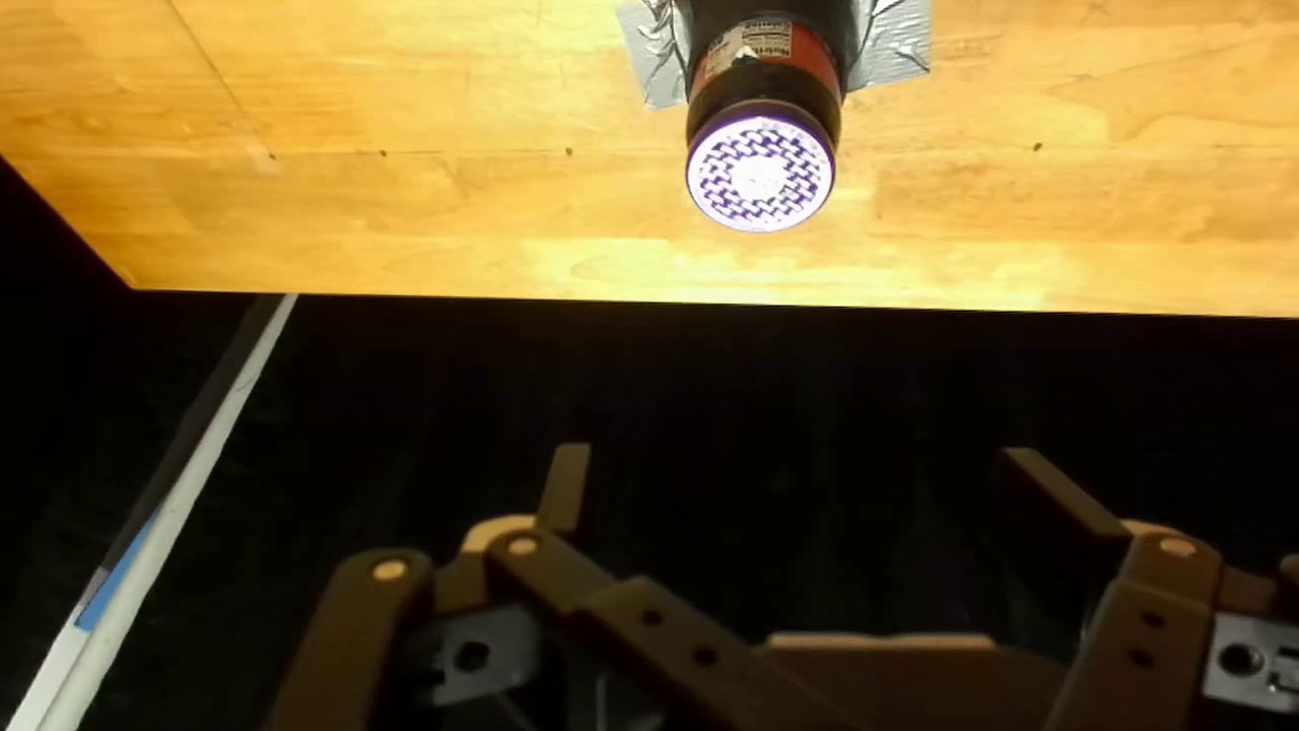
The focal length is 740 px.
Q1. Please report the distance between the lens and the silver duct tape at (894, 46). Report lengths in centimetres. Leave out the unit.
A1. 43.4

